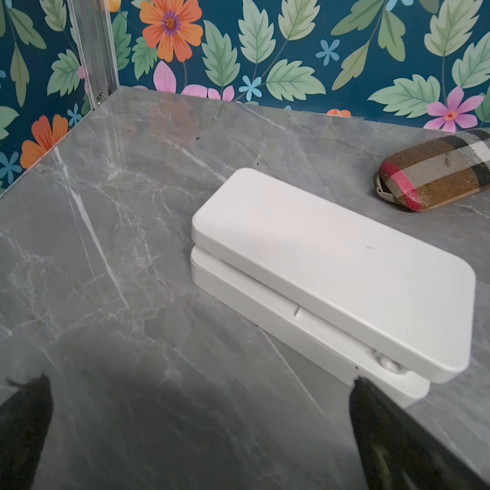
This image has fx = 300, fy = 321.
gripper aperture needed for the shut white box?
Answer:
8.5 cm
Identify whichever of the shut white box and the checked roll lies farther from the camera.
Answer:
the checked roll
